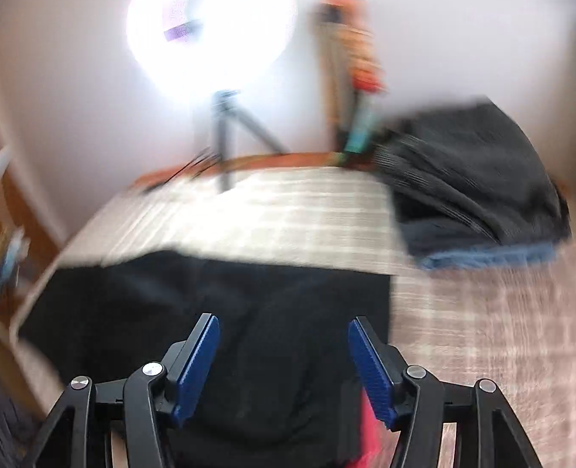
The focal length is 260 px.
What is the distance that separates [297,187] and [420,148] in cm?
23.9

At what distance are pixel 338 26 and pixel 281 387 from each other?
47.1 cm

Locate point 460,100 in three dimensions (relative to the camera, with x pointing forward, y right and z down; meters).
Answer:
(0.358, 0.316, -0.248)

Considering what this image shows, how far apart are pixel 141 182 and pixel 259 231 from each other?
533 millimetres

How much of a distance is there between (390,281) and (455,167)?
13.7 cm

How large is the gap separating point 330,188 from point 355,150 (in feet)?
0.251

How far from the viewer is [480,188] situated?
0.202 m

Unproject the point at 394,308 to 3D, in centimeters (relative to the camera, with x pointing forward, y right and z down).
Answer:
(23.4, 10.5, 7.1)

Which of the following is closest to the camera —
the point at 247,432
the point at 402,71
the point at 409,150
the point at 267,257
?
the point at 247,432

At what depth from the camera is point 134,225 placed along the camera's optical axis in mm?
477

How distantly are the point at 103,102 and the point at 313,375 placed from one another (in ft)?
2.976

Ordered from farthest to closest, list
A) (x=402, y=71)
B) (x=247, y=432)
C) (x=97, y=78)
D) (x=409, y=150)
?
(x=97, y=78) > (x=402, y=71) > (x=409, y=150) > (x=247, y=432)

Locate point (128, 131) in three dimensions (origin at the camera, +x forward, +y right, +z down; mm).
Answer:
(661, -492, -325)

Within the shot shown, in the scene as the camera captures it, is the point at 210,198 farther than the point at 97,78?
No

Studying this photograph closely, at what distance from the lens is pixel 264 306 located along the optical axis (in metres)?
0.261

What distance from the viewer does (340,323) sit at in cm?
23.0

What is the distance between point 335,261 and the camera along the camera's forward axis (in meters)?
0.297

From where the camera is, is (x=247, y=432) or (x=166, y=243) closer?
(x=247, y=432)

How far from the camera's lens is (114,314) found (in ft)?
0.958

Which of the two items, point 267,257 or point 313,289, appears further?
point 267,257

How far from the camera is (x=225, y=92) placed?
0.439m

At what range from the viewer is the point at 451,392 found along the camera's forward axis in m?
0.062

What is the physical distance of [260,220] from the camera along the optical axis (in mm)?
386
